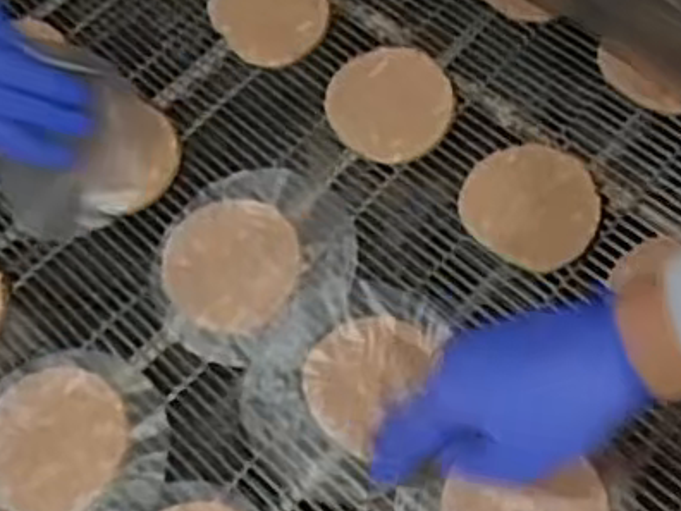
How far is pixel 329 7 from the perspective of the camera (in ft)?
2.303

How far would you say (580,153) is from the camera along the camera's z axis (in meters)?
0.617

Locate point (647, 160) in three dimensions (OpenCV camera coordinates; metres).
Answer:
(0.187, -0.058, 0.604)

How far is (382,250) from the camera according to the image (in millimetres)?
620

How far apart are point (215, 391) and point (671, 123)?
31.4 cm

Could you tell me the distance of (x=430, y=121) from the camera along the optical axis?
2.122 ft

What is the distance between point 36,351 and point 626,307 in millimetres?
367

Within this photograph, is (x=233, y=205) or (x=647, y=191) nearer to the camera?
(x=647, y=191)

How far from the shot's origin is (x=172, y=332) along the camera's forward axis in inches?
24.83

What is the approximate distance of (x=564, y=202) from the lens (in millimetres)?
594

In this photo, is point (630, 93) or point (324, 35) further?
point (324, 35)

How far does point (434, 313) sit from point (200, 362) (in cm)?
13.8

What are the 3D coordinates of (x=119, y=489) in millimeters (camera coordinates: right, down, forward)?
(-117, 126, 594)

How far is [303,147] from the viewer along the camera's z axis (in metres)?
0.666

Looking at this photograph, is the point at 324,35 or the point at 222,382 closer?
the point at 222,382

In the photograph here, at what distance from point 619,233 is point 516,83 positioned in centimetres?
13.1

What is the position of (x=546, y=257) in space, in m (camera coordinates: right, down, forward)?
(0.119, 0.001, 0.587)

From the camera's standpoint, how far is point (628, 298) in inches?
17.29

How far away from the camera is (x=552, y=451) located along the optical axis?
459mm

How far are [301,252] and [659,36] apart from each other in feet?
0.808

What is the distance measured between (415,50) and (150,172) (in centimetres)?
18.4
